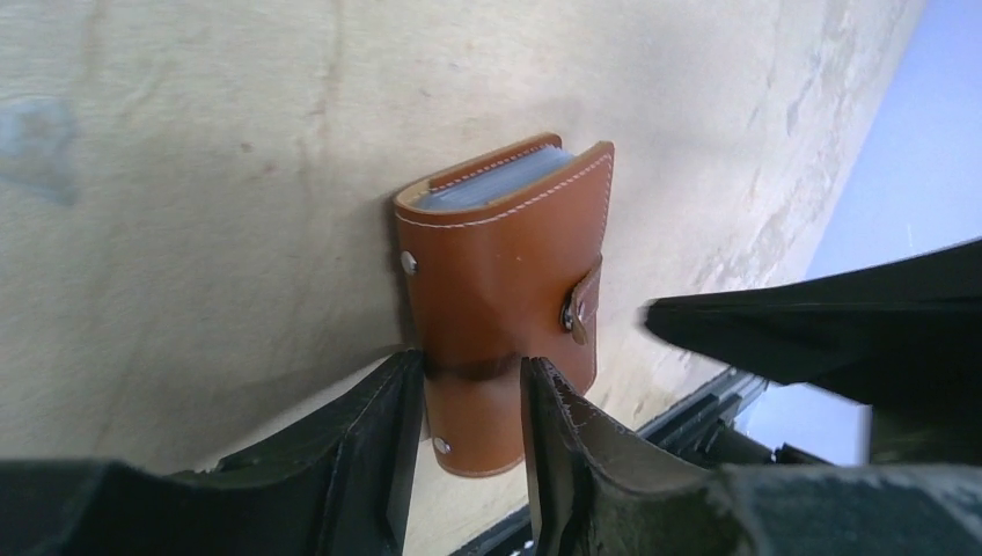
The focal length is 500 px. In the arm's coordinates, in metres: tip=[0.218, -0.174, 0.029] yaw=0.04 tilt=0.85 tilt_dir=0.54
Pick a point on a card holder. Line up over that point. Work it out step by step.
Card holder: pixel (503, 260)
Where the gripper would land: (472, 364)
Gap right in the image ~ 0.005 m
Gap up in the image ~ 0.035 m
Image right, in the arm's axes = (cos(yaw), sin(yaw)) = (cos(0.04), sin(0.04)) = (0.999, 0.040)
Image up, in the arm's axes = (-sin(yaw), cos(yaw)) = (-0.040, 0.999)
Move = gap right * image right + gap up * image up = 0.005 * (0.999, 0.040) + 0.035 * (-0.040, 0.999) = (0.004, 0.035) m
Goal = tip + move = (0.218, -0.174) + (0.004, 0.035) = (0.222, -0.139) m
Distance to move = sqrt(0.004**2 + 0.035**2) = 0.035 m
Lined up to begin with (within 0.02 m)? 0.035 >= 0.02, so no
